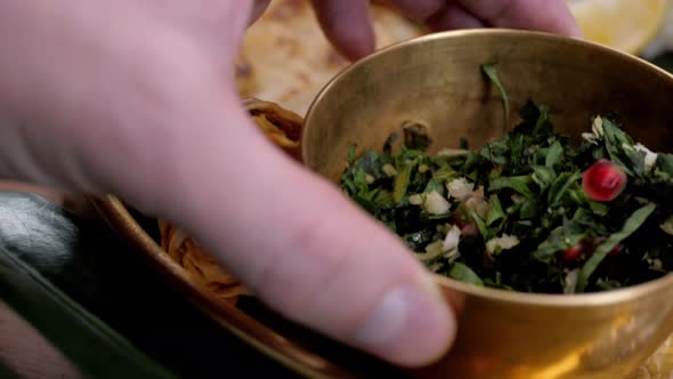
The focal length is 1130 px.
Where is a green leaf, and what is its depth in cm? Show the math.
Position in the image: (613, 243)
Endpoints: (576, 291), (651, 203)
Size in the image = sqrt((651 - 576)^2 + (291 - 203)^2) = 116 px
Physical size ≈ 2.3 cm
Distance from the camera = focal length * physical size / size in the image = 1130 * 2.3 / 116 = 22.4 cm
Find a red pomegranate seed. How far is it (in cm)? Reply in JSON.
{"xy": [603, 180], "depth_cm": 22.7}
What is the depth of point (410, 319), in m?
0.181
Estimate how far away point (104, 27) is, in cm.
17.0
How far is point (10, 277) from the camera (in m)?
0.217
